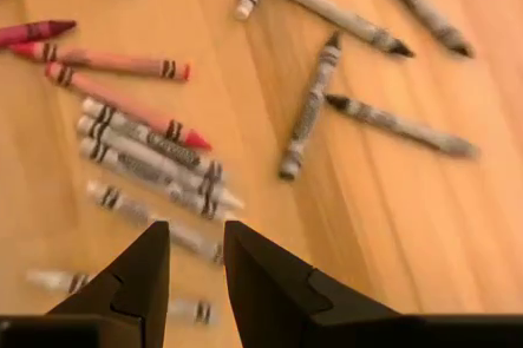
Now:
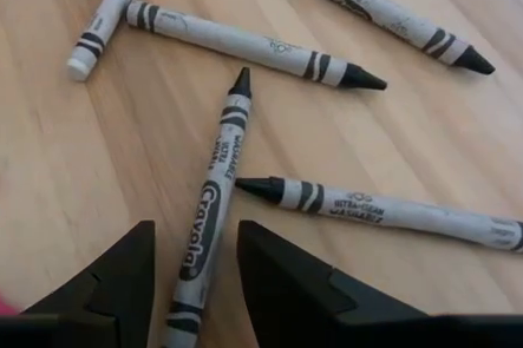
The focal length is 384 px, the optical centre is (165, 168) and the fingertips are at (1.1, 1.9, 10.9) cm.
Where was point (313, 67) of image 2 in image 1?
[376, 37]
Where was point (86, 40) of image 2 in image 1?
out of view
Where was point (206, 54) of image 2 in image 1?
[315, 17]
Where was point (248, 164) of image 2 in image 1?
[332, 88]
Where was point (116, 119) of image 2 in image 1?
[260, 48]
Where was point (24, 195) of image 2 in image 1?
[209, 84]
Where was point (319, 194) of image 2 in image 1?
[367, 109]
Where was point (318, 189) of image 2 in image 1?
[367, 106]
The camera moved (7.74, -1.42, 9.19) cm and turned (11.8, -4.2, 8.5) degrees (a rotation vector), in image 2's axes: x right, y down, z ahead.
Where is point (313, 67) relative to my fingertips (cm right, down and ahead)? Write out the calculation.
Same point in image 1: (376, 37)
Lens distortion: small
Without the rotation = (376, 37) rotated by (-11.8, 4.2, -8.5) degrees = (385, 86)
Disparity in x = 385 − 313 = 72 px
Pixels from centre = 385 − 165 = 220 px
Depth = (focal length × move right − pixels from centre × move ahead) ÷ disparity = (384 × 7.74 − 220 × 9.19) ÷ 72 = (2972.16 − 2021.8) ÷ 72 = 950.36 ÷ 72 = 13.2 cm
Right of the camera = (x − centre x) × depth ÷ focal length = (313 − 165) × 13.2 ÷ 384 = 5.1 cm
Down from the camera = (y − centre y) × depth ÷ focal length = (67 − 168) × 13.2 ÷ 384 = -3.5 cm
From the fingertips = (right, down, depth) − fingertips = (5.1, -3.5, 13.2) − (1.1, 1.9, 10.9) = (4.0, -5.4, 2.3) cm
Is that point where the fingertips would close? no
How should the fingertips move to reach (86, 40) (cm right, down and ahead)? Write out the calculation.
Same point in image 1: out of view, so can't triangulate
Estimated depth ≈ 12.8 cm
Right of the camera = (x − centre x) × depth ÷ focal length = (86 − 165) × 12.8 ÷ 384 = -2.6 cm
Down from the camera = (y − centre y) × depth ÷ focal length = (40 − 168) × 12.8 ÷ 384 = -4.3 cm
From the fingertips = (right, down, depth) − fingertips = (-2.6, -4.3, 12.8) − (1.1, 1.9, 10.9) = (-3.7, -6.2, 1.9) cm
Is that point where the fingertips would close? no
